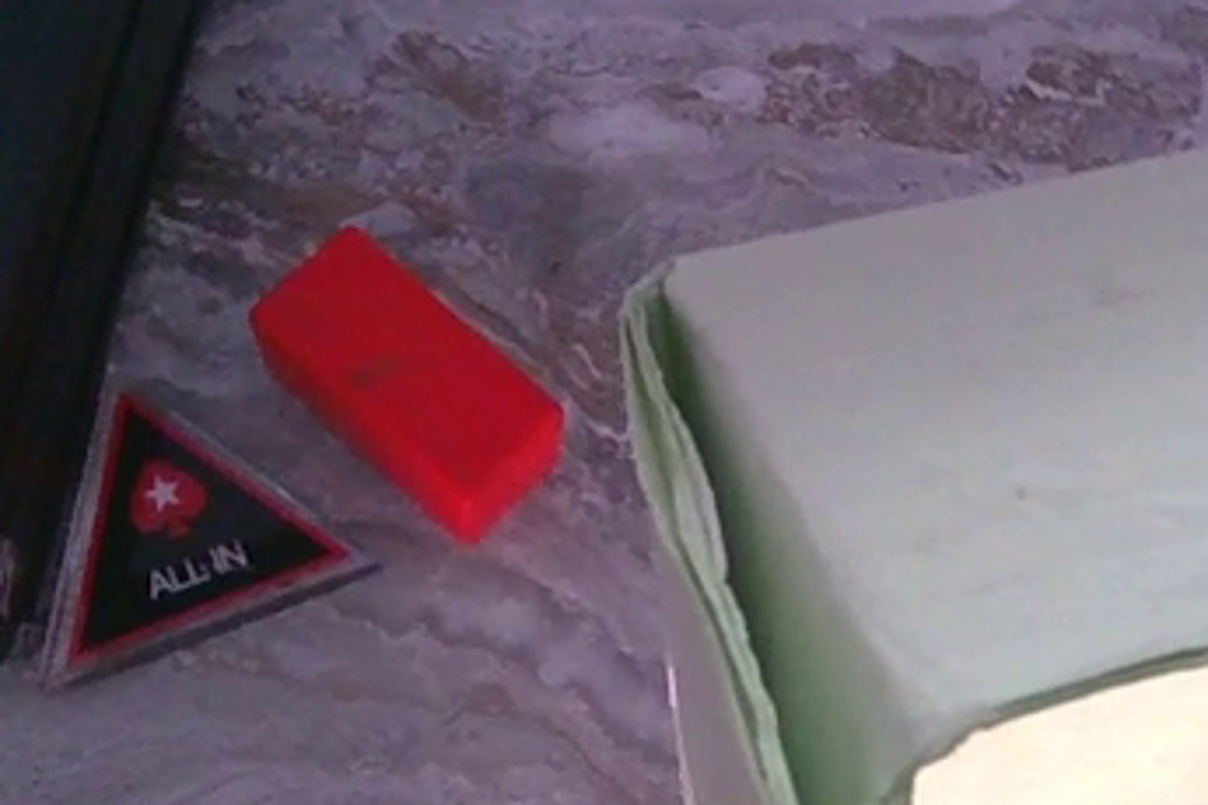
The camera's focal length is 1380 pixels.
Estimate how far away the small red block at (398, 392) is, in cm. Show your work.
True size ≈ 3.3 cm
Endpoints: (355, 443), (460, 322)
Size in the image = sqrt((460 - 355)^2 + (443 - 322)^2) = 160 px
Distance from the camera = focal length * true size / size in the image = 1380 * 3.3 / 160 = 28.5 cm
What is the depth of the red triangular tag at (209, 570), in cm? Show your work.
True size ≈ 4.8 cm
Endpoints: (68, 532), (304, 596)
Size in the image = sqrt((304 - 68)^2 + (596 - 532)^2) = 245 px
Distance from the camera = focal length * true size / size in the image = 1380 * 4.8 / 245 = 27.0 cm
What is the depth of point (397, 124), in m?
0.323
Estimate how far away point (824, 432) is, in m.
0.072
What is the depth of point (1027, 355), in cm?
7.6
